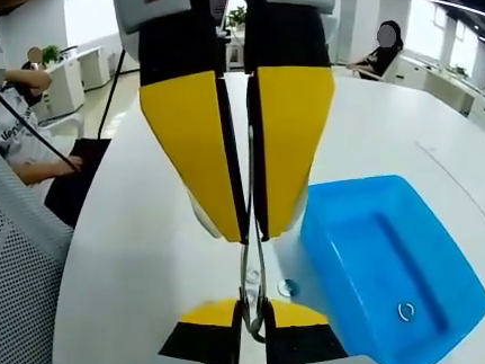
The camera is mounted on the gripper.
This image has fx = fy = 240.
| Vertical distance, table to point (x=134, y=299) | 0.0 cm |
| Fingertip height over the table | 4.9 cm |
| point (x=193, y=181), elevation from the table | 13.9 cm |
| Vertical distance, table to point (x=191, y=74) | 16.4 cm |
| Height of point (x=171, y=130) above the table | 15.1 cm |
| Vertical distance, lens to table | 17.9 cm |
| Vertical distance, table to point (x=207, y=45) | 17.1 cm |
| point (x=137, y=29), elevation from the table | 17.8 cm |
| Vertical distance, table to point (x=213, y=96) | 15.8 cm |
